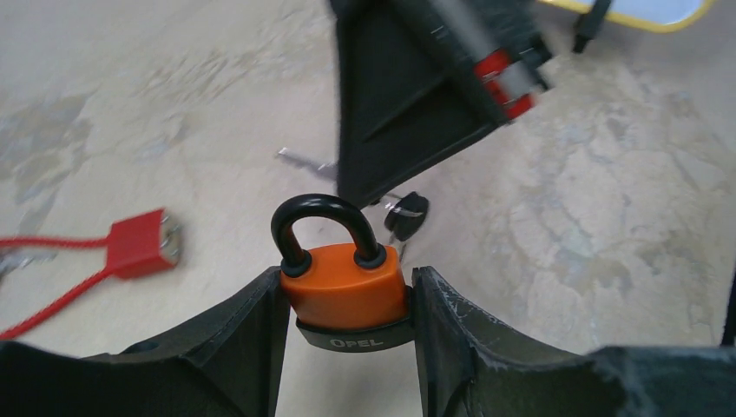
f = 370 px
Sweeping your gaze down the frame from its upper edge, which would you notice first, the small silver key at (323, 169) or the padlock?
the small silver key
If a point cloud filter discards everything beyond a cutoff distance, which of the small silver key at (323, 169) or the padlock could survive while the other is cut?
the padlock
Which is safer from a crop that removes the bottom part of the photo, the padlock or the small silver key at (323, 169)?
the small silver key
